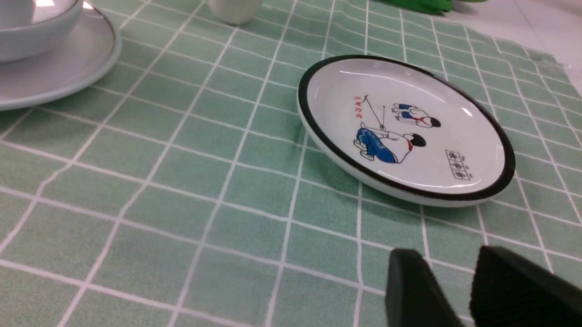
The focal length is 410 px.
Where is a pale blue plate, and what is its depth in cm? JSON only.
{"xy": [58, 68], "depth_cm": 31.2}
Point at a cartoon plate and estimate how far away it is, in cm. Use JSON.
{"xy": [404, 131], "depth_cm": 36.4}
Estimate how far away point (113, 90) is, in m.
0.323
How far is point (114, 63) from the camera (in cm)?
31.7
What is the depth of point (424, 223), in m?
0.300
